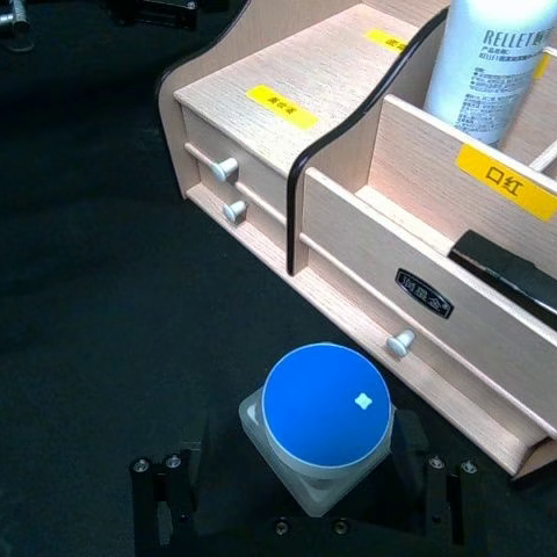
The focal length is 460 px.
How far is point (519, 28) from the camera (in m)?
0.180
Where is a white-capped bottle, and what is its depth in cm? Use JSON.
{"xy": [496, 40], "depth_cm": 18.5}
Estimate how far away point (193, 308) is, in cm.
28.1
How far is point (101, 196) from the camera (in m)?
0.340
